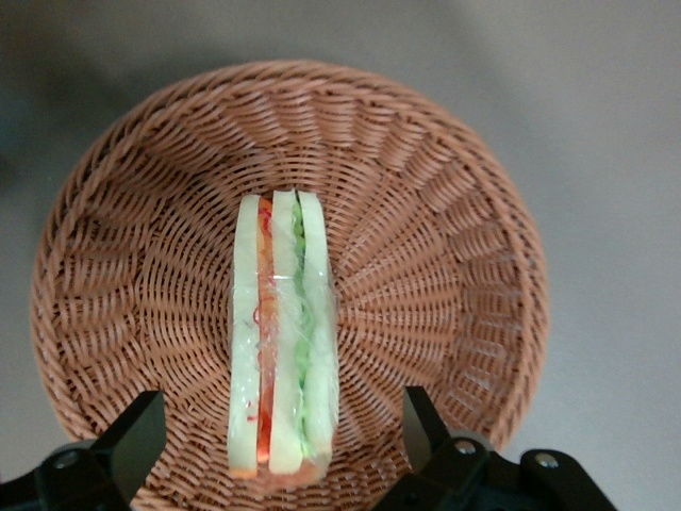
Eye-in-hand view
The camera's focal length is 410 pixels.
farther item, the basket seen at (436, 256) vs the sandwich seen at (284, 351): the basket
